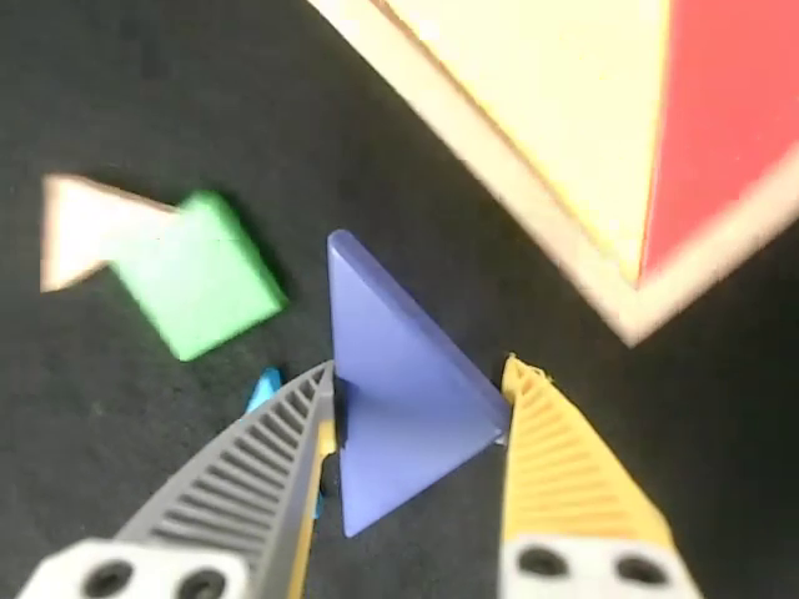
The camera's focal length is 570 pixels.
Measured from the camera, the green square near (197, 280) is 6 inches away.
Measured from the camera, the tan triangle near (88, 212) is 6 inches away.
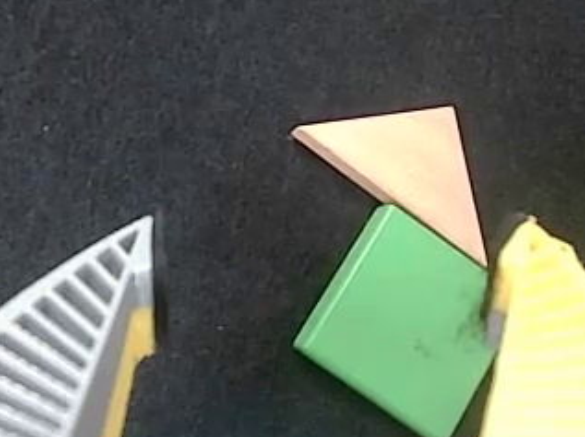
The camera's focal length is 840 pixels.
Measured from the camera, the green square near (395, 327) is 7 inches away.
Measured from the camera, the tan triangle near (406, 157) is 7 inches away.
